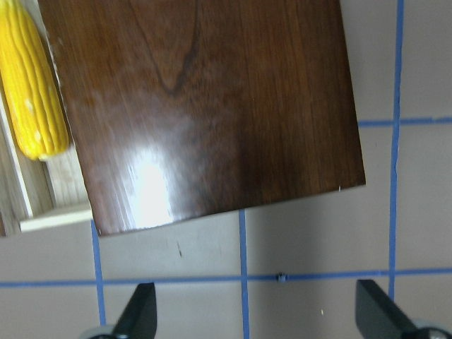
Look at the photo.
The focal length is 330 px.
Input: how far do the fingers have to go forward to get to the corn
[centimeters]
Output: Around 19.3 centimeters to go.
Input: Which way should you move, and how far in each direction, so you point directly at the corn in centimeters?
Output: Translate 22.0 centimeters left and 12.5 centimeters up.
